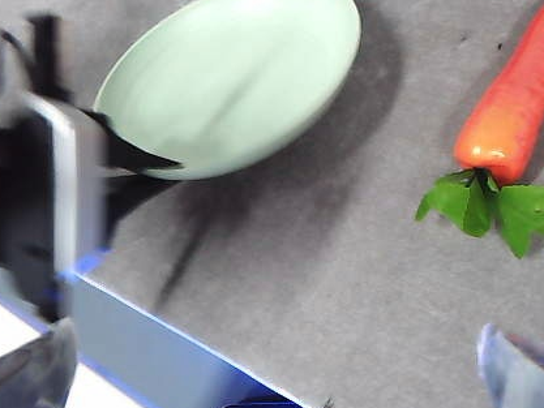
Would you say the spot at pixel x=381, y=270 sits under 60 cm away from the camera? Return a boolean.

true

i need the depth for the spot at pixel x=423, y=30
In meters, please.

About 0.402 m from the camera.

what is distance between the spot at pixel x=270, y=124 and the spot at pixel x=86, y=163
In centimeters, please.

Roughly 17.3 cm.

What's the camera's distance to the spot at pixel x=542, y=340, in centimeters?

Estimated at 30.6 cm.

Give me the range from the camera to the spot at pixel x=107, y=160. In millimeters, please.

It's about 311 mm away.

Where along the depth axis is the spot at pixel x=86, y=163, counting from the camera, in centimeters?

Depth: 26.4 cm.

